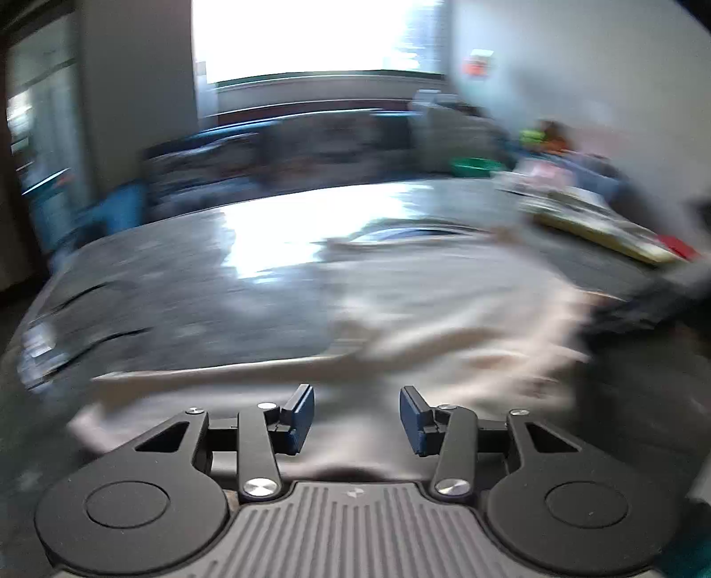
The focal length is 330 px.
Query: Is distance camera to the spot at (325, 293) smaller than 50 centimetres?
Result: yes
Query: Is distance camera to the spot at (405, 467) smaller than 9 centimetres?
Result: no
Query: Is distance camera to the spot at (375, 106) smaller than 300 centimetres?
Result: yes
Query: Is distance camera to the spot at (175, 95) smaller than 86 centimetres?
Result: no
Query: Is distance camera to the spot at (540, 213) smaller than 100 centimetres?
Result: yes
